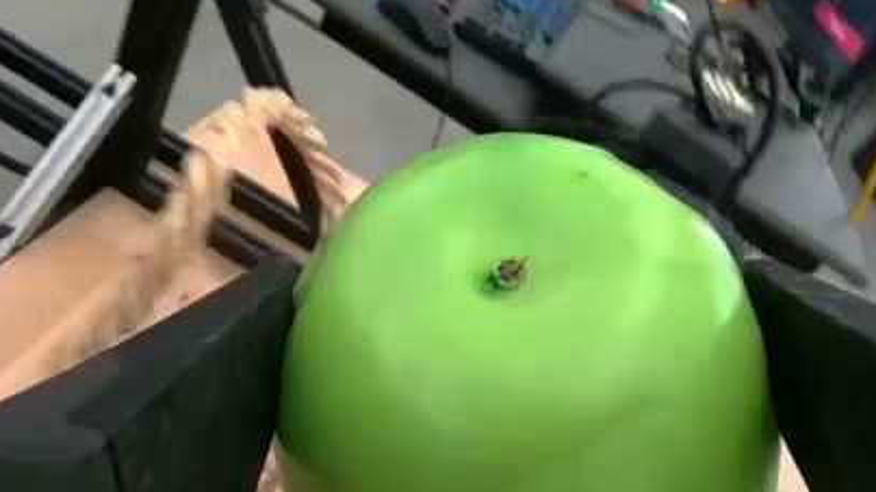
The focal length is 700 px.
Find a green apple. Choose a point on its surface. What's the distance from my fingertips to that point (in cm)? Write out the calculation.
Where the fingertips would meet: pixel (531, 286), depth: about 10.9 cm
Green apple: pixel (525, 402), depth: about 7.6 cm
Ahead = object depth - fingertip depth = 7.6 - 10.9 = -3.3 cm
Right of the fingertips: about -0.4 cm
Down from the fingertips: about 0.7 cm
Straight-line distance = sqrt(ahead^2 + right^2 + down^2) = sqrt((-3.3)^2 + (-0.4)^2 + 0.7^2) = 3.4 cm
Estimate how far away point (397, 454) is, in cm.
7.8
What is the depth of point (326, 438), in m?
0.083
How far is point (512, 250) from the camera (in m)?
0.088
